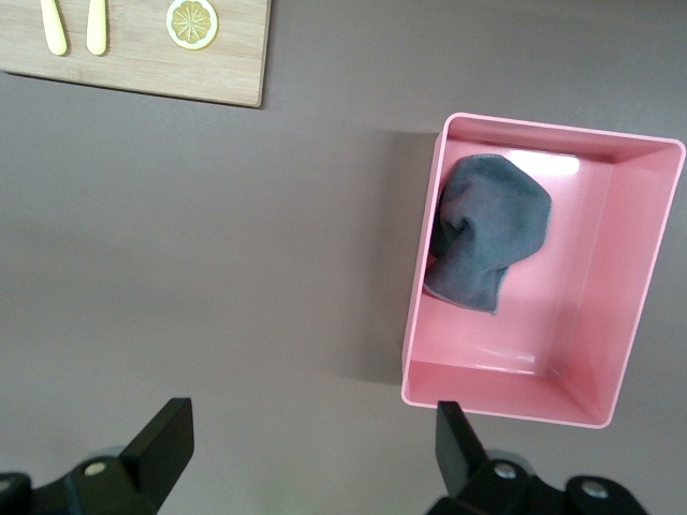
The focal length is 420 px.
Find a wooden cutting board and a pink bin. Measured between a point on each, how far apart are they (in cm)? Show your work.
Wooden cutting board: at (142, 61), depth ≈ 49.7 cm
Pink bin: at (544, 359), depth ≈ 55.5 cm
Gap across the image ≈ 63.5 cm
Depth gap = 55.5 - 49.7 = 5.8 cm
Distance = sqrt(gap across the image^2 + depth gap^2) = sqrt(63.5^2 + 5.8^2) = 63.8 cm
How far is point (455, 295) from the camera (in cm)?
50.3
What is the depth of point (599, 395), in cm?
48.4
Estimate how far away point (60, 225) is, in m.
0.548
